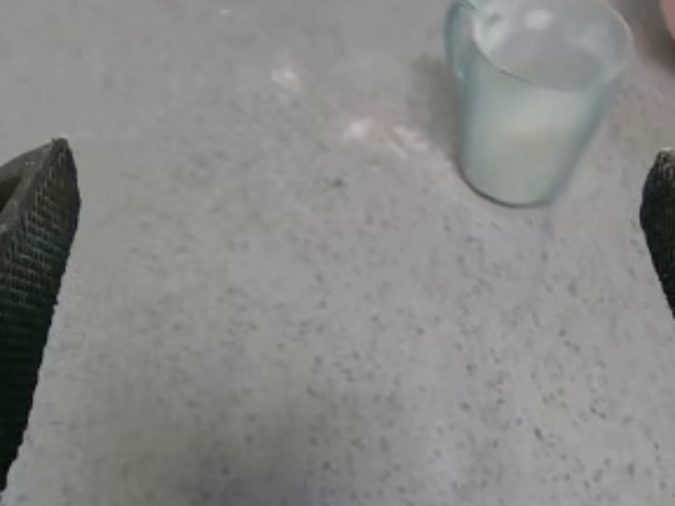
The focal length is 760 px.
Q: Estimate the distance from the camera to the cup at 530,94. Answer in metres. Digits only.
A: 0.390
Q: How far off is the spot at pixel 144,115 from whoever took this picture (metres)? Digits only.
A: 0.517
Q: Range to the spot at pixel 500,448 (metres)? Digits only.
A: 0.386
Q: How far from the camera would you say the spot at pixel 116,415 is (metres)? Digits only.
A: 0.393
Q: Give me the range from the camera to the spot at pixel 650,317. Answer in metres. Digits only.
A: 0.428
Q: What's the straight distance from the spot at pixel 619,104 over to the cup at 530,94 (metres)? Digits only.
A: 0.162
Q: Give me the depth of the spot at pixel 448,3. Answer in metres. Digits only.
A: 0.584
Q: What is the distance between the camera and the spot at pixel 619,104 (metres)? Digits only.
A: 0.521
